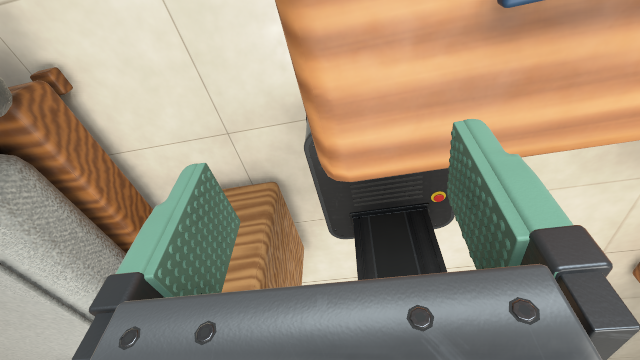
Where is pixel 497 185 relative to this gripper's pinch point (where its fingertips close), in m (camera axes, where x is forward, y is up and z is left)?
(-0.045, -0.002, -0.044)

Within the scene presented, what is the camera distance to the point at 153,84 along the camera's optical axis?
3.476ft

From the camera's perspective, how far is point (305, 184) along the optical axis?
1357 millimetres

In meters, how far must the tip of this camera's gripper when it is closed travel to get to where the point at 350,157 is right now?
0.155

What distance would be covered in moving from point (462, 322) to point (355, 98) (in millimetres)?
208

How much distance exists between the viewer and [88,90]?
1078 millimetres

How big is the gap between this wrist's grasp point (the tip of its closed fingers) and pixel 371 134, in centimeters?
14.6

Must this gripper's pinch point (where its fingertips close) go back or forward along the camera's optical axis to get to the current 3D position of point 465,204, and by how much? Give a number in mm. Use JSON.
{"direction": "back", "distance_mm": 21}

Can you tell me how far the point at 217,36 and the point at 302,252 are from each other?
3.395 ft

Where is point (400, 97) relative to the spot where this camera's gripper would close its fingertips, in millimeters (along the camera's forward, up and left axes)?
(112, 64, -58)

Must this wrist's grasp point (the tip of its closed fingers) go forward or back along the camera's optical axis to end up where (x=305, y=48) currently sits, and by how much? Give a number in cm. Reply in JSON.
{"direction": "forward", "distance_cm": 9.1}

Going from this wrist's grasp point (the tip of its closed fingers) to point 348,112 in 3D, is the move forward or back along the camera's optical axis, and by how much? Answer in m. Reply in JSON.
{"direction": "forward", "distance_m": 0.121}

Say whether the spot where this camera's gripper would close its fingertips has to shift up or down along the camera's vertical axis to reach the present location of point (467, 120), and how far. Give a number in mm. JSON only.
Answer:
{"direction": "up", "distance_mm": 20}

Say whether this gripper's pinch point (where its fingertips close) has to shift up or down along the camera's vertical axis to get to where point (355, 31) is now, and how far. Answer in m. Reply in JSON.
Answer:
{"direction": "up", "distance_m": 0.100}

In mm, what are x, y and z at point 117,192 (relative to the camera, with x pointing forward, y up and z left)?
(1197, -48, 775)

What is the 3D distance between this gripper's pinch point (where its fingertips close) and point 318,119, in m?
0.142

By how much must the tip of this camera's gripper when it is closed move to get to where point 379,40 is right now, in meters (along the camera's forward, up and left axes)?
(0.084, 0.095, -0.036)

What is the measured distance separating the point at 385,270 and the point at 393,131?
2.412 ft

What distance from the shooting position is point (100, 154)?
3.760ft

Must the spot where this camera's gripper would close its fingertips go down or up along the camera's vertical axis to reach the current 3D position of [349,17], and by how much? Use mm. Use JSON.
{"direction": "up", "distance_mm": 106}
